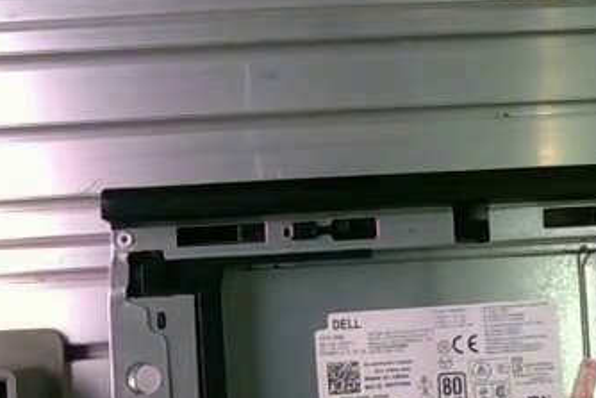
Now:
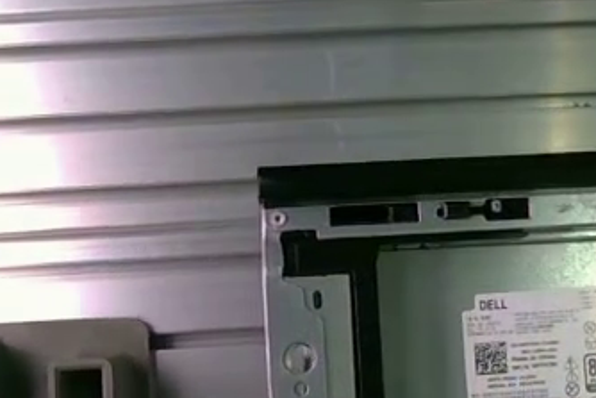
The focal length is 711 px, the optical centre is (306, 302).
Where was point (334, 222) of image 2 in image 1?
[181, 242]
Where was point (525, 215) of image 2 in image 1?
[372, 234]
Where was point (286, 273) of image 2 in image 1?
[130, 294]
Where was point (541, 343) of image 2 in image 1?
[394, 362]
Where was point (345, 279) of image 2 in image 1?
[190, 299]
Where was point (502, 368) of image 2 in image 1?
[355, 387]
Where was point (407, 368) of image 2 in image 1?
[260, 387]
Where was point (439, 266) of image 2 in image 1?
[293, 286]
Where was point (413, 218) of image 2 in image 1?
[260, 239]
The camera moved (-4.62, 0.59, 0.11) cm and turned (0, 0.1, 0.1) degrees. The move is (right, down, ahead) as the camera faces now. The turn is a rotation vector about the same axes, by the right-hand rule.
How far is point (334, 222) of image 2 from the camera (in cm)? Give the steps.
In image 1: (181, 242)
Lens distortion: small
With the camera's turn undone = (181, 242) rotated by (0, -0.1, -0.1) degrees = (180, 242)
Disparity in x = 180 - 334 = -154 px
Pixels from centre = 180 - 306 = -126 px
Depth = (focal length * move right - pixels from centre * move ahead) / disparity = (711 * (-4.62) - (-126) * 0.11) / (-154) = (-3284.82 - (-13.86)) / (-154) = -3270.96 / (-154) = 21.2 cm
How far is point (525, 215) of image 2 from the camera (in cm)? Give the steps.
In image 1: (372, 234)
Lens distortion: small
With the camera's turn undone = (372, 234) rotated by (0, -0.1, -0.1) degrees = (371, 234)
Disparity in x = 371 - 525 = -154 px
Pixels from centre = 371 - 306 = 65 px
Depth = (focal length * move right - pixels from centre * move ahead) / disparity = (711 * (-4.62) - 65 * 0.11) / (-154) = (-3284.82 - 7.15) / (-154) = -3291.97 / (-154) = 21.4 cm
